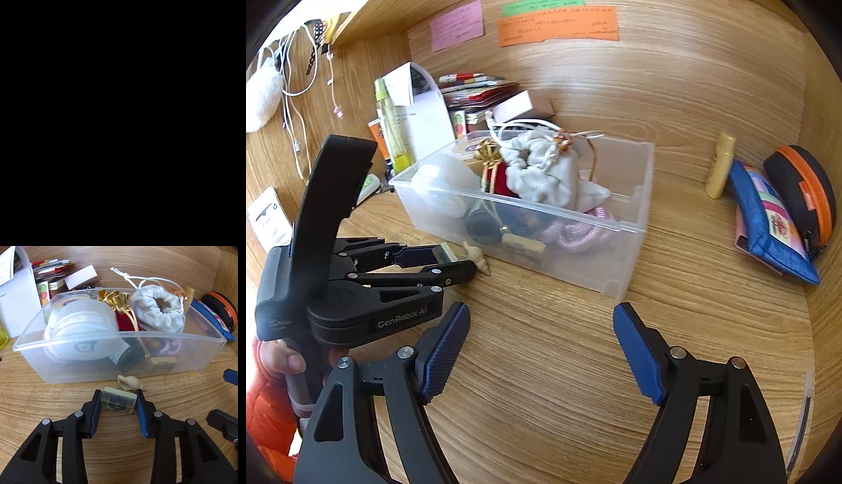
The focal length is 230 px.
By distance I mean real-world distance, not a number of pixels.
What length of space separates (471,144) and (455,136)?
0.08 m

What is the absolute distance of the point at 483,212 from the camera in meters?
0.17

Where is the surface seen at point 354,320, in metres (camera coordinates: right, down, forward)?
(-0.088, 0.034, 0.078)

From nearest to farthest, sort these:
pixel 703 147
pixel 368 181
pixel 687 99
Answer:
pixel 687 99 < pixel 703 147 < pixel 368 181

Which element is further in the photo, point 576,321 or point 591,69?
point 591,69

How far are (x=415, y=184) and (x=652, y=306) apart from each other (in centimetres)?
23.6

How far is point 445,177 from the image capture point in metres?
0.18

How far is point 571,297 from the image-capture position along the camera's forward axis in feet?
0.60

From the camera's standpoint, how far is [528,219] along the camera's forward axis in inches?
6.07

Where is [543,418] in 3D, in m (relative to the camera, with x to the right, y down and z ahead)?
(0.002, 0.106, 0.115)

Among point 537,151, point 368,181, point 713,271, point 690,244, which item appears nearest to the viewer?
point 537,151

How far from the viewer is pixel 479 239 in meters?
0.21

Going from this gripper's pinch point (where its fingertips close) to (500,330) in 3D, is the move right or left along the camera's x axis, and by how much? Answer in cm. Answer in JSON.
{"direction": "left", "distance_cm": 3.2}

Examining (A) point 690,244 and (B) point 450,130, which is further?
(B) point 450,130

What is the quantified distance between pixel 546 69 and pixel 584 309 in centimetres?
36.6

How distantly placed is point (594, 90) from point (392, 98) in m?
0.36

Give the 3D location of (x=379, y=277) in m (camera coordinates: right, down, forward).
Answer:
(-0.099, 0.018, 0.117)

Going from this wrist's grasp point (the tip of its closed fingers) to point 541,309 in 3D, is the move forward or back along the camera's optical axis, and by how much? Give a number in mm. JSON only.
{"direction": "forward", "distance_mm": 46}

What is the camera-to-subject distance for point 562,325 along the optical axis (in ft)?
0.54

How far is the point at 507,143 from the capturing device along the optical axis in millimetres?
176

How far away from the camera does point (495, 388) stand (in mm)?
131

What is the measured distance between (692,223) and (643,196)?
148 mm

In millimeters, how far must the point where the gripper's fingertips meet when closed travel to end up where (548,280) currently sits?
67

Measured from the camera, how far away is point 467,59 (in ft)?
1.07

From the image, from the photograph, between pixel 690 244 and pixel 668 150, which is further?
pixel 668 150

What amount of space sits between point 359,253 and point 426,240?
10.7 centimetres

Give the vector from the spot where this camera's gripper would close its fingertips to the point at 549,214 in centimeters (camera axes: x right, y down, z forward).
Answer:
(0.4, -5.7, 1.2)
